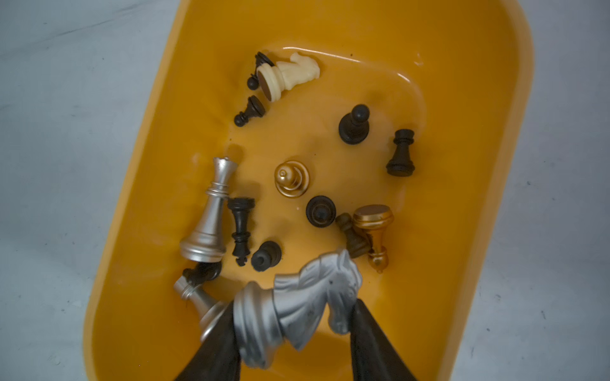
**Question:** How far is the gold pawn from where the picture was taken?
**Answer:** Around 14.3cm.

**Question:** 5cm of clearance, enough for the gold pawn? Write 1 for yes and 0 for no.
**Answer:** 1

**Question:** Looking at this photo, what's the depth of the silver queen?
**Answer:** Around 14.7cm.

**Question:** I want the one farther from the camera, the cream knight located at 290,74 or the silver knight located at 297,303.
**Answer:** The cream knight.

